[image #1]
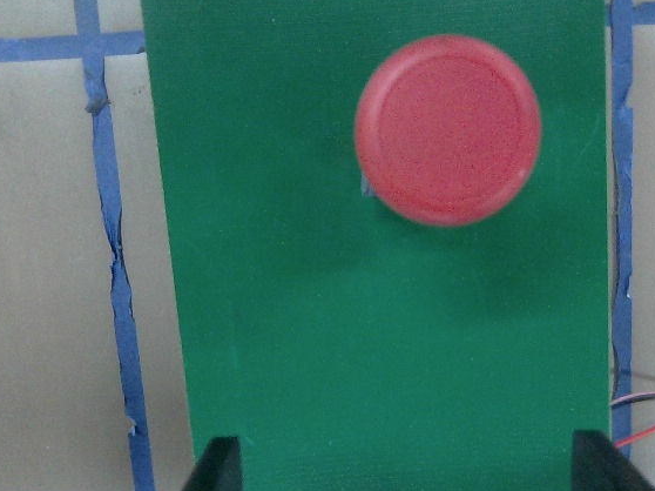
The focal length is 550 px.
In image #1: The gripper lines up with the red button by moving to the right.
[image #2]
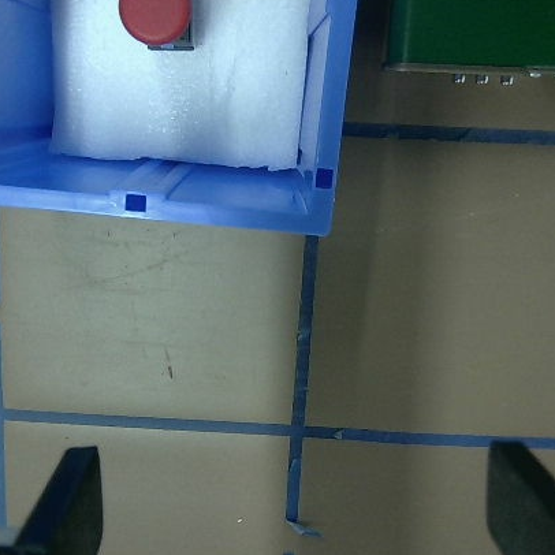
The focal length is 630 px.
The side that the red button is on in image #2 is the left.
